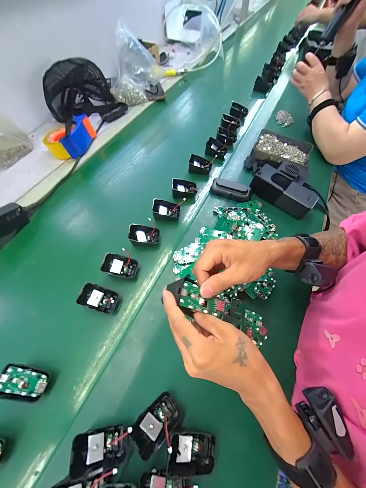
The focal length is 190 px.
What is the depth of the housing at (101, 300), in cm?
36.3
